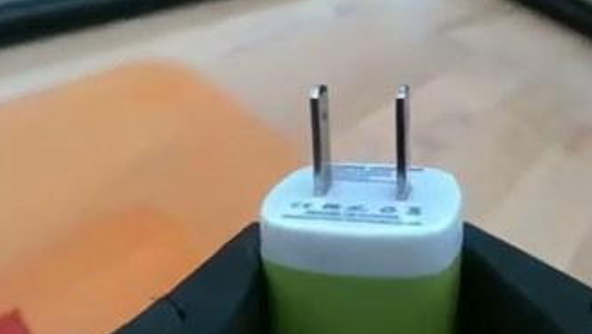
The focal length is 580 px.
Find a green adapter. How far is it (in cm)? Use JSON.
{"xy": [361, 297], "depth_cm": 8.3}
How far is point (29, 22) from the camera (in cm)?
33.5
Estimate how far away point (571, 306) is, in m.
0.071
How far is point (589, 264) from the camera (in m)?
0.302
